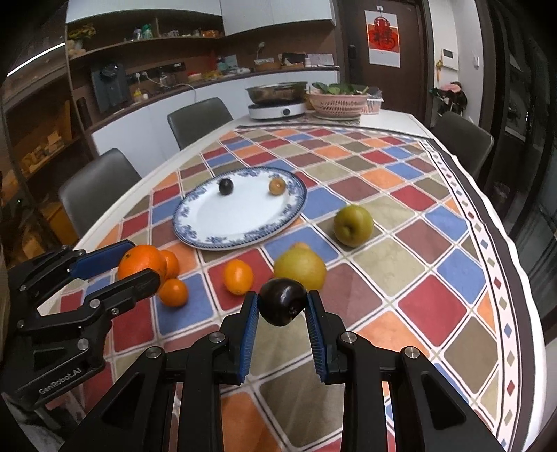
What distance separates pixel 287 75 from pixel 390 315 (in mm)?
2061

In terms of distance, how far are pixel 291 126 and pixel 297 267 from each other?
0.650 metres

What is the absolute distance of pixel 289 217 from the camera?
0.924 ft

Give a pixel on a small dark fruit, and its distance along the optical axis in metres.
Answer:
(225,186), 0.357 metres

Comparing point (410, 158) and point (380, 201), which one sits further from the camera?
point (410, 158)

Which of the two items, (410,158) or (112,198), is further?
(112,198)

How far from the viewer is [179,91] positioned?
1029 millimetres

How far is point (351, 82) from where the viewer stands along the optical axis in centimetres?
173.2

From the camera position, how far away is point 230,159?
49.8 centimetres

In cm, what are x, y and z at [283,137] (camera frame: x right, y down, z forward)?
(0.6, -30.0, 58.1)

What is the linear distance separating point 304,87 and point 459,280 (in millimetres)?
850

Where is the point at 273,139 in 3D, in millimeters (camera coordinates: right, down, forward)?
(-25, -290, 577)

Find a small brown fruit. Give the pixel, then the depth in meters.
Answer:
(277, 186), 0.331 meters

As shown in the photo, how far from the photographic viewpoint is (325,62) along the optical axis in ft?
4.934

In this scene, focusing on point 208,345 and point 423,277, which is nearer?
point 208,345

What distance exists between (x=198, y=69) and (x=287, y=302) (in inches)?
94.57

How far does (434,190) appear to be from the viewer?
0.325m

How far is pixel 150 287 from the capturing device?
11.5cm

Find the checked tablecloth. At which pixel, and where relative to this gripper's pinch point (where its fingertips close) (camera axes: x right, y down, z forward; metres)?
[432,306], offset (0.157, 0.034, 0.048)

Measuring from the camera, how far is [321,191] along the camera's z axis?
34.6 centimetres

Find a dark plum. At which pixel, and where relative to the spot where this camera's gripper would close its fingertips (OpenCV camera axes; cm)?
[283, 301], offset (0.0, -0.5, -2.2)
